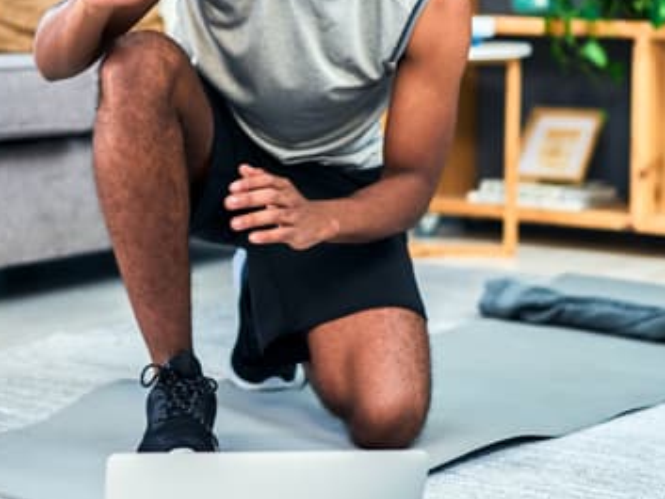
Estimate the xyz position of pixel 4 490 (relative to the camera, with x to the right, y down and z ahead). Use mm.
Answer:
(-377, 277, 2193)

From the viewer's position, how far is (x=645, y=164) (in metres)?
4.31

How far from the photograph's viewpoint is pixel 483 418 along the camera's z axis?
2.59 m

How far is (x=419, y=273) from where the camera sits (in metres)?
3.99

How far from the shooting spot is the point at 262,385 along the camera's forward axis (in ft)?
9.08

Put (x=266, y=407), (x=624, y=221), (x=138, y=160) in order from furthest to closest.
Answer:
(x=624, y=221), (x=266, y=407), (x=138, y=160)

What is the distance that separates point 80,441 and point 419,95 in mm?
620

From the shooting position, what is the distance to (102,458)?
7.67 feet

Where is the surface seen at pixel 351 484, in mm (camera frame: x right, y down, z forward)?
(17, 215, 1756)

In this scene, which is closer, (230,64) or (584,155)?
(230,64)

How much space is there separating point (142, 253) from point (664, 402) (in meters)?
0.92

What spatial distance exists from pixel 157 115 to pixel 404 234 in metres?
0.40

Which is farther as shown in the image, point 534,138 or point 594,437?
point 534,138

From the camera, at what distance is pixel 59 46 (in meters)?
2.18

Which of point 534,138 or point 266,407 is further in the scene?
point 534,138

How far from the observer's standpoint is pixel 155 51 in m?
2.26

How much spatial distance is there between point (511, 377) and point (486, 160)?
203 centimetres

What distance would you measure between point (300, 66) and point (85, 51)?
268mm

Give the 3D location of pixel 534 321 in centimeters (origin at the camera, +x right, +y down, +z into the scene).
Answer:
(35, 13, 338)

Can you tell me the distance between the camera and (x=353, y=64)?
7.54 feet

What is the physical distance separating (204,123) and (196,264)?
1751mm

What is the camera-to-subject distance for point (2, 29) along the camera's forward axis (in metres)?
3.93

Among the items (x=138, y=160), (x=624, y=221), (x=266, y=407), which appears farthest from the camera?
(x=624, y=221)
